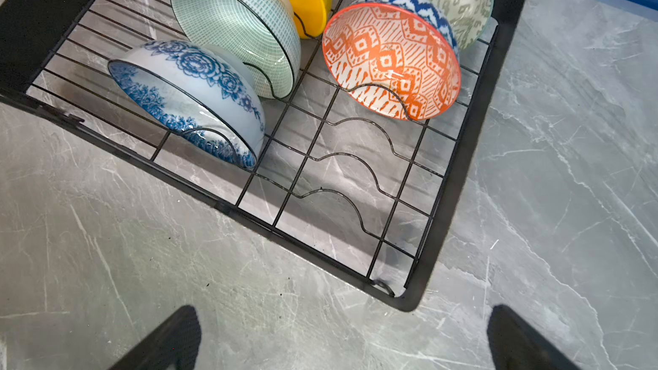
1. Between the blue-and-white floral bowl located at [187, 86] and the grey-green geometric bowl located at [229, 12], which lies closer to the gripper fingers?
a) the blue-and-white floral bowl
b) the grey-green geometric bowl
a
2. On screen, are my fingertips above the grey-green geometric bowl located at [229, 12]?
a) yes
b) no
b
